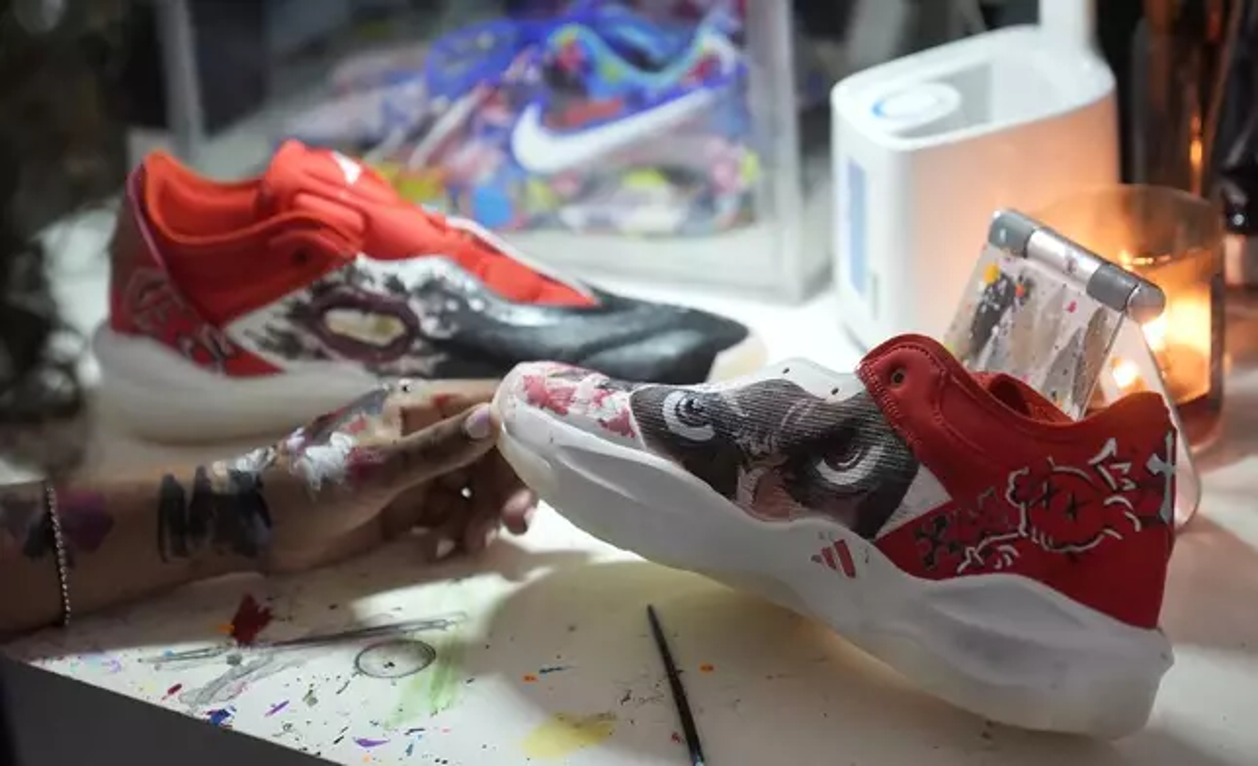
quick q: the glass candle holder under 86 inches from the cam? True or false?
true
distance camera the painted sneaker @ (889, 518)
39.4 inches
Compute the depth of the shoe toe box @ (567, 401) in camera coordinates.
42.4 inches
How far off is the sneaker sole @ (864, 595) from whoever took this picture?
39.9 inches
